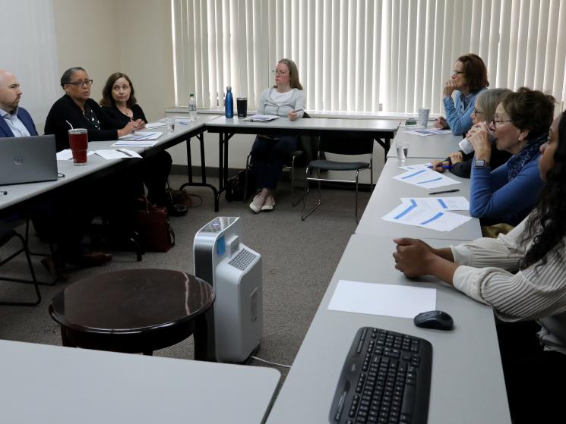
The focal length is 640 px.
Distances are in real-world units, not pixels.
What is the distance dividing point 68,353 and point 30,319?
2.19 m

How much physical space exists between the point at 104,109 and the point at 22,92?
2.26 ft

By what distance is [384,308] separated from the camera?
1.80 m

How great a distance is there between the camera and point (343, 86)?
21.3 feet

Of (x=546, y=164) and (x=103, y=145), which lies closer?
(x=546, y=164)

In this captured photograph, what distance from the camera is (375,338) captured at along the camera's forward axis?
1573 mm

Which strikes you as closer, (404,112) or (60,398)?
(60,398)

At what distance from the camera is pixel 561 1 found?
5787 mm

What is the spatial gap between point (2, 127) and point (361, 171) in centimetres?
354

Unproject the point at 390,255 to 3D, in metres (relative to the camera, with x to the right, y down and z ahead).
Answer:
(0.37, 0.15, 2.23)

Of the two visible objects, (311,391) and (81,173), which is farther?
(81,173)

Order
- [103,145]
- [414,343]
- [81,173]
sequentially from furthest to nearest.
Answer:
1. [103,145]
2. [81,173]
3. [414,343]

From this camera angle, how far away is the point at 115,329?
1947mm

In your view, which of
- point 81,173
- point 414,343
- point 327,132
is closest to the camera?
point 414,343

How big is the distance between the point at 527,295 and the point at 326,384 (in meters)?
0.65

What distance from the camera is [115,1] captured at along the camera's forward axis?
22.0ft

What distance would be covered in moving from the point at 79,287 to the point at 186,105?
4.89 metres

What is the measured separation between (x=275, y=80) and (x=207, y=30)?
3.41ft

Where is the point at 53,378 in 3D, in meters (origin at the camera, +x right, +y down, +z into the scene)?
(-0.50, 0.36, 1.38)

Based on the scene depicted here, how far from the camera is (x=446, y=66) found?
20.2 feet

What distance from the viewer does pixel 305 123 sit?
569 cm

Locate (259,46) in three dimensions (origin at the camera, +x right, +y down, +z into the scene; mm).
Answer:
(-241, -1689, 6570)

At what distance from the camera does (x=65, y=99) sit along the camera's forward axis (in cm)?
457
